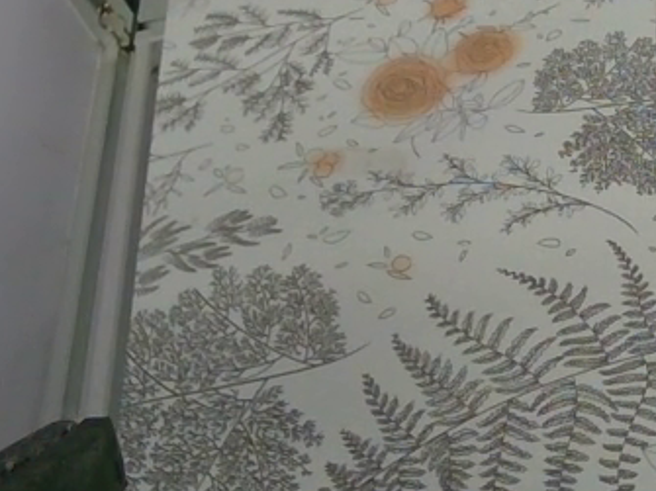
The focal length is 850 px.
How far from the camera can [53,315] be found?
0.428 metres

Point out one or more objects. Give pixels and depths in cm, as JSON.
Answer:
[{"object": "floral tablecloth", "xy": [604, 122], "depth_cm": 33.8}]

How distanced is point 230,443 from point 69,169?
8.34 inches

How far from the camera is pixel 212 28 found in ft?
1.466

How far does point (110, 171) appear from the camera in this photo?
1.513 feet

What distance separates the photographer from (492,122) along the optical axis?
0.357 metres

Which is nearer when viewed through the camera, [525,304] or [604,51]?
[525,304]

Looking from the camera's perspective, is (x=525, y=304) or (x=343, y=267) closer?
(x=525, y=304)

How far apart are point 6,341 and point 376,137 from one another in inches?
6.99

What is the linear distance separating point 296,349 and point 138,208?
0.119 meters

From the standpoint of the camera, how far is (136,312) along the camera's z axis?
36.2 cm

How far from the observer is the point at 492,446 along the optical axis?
284 millimetres

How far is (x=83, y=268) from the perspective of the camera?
0.434m

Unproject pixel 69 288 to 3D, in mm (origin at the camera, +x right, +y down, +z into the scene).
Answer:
(-118, 19, 434)

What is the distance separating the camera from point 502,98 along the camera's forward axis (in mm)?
362

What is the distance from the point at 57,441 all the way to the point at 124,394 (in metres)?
0.258

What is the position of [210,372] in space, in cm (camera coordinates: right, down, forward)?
(-4.1, 4.6, 33.6)
